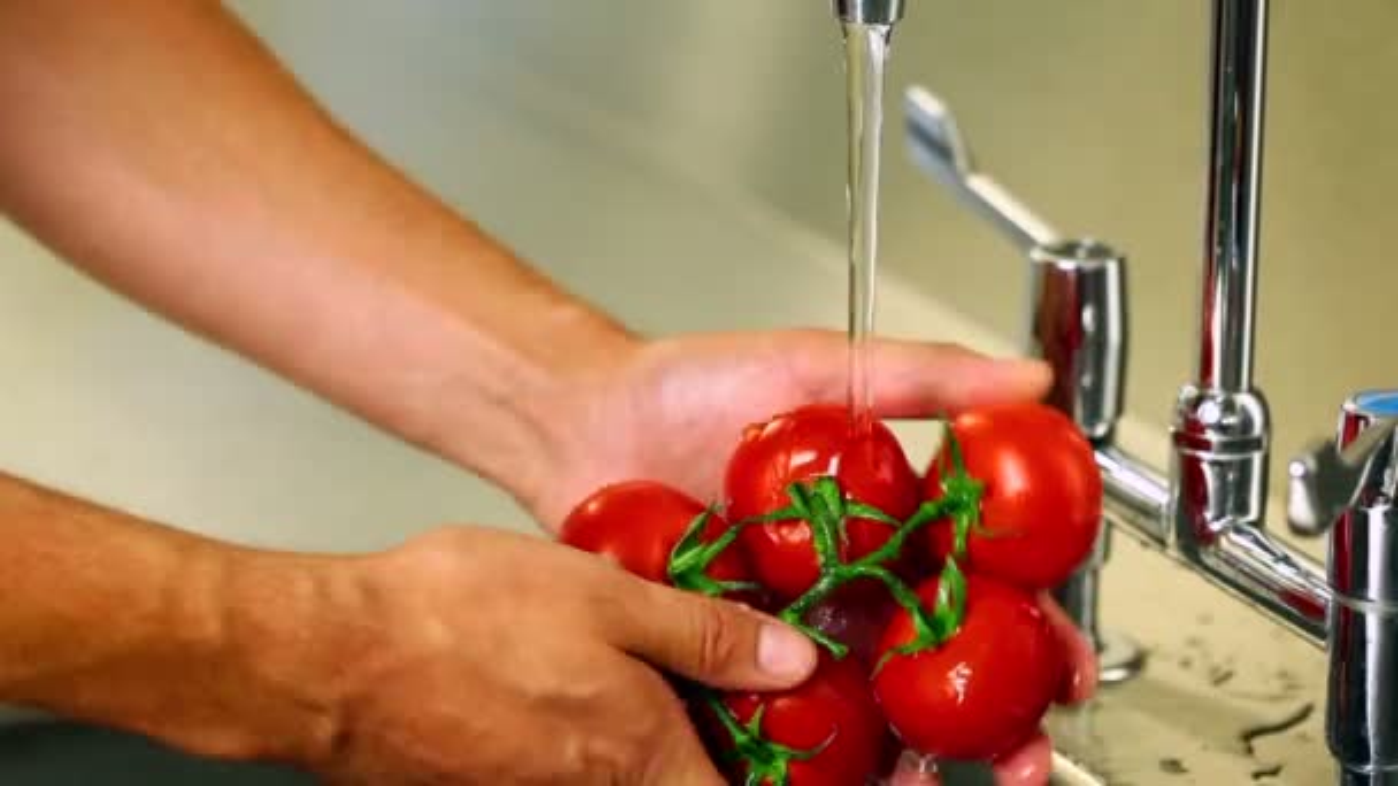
Query: From where this photo was taken, how far away is the red tomato at (812, 460)? [centimeters] Roughly is fine. Don't use digits.
Result: One hundred fourteen centimetres
Query: How far is the spot at pixel (934, 283) from where the picture was taken? [centimeters] Roughly is fine. Don't use digits.
Result: One hundred sixty-two centimetres
Query: Please report the distance between the lens and the spot at pixel (348, 180). [centimeters] Roughly is fine. Don't use digits.
Result: One hundred thirty-five centimetres
Query: So how far away from us is the spot at pixel (306, 584) in this picture? [centimeters] Roughly is fine. Don't use digits.
Result: One hundred eight centimetres
